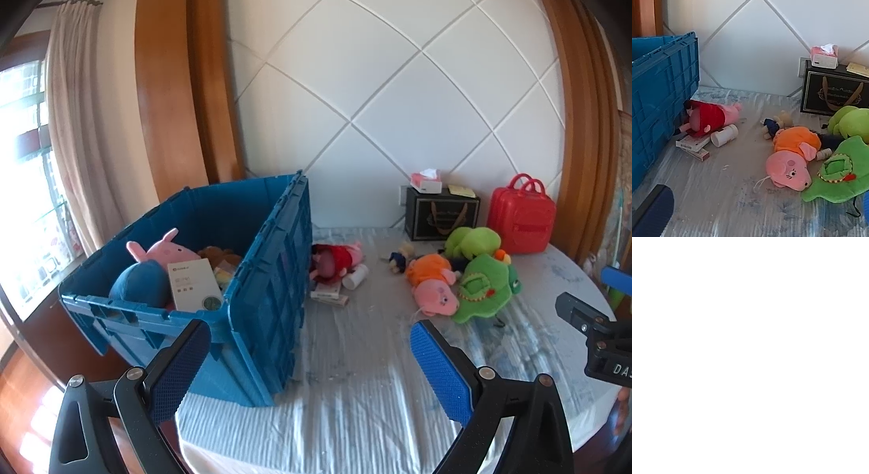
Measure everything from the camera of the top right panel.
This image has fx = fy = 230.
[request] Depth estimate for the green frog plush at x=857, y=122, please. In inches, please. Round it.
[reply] 24 inches
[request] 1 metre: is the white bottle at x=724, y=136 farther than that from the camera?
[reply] nope
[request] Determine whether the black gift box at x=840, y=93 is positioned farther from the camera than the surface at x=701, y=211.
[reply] yep
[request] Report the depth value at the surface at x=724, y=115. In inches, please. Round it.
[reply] 28 inches
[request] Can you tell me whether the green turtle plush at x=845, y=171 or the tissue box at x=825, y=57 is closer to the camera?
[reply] the green turtle plush
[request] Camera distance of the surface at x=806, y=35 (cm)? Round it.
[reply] 85 centimetres
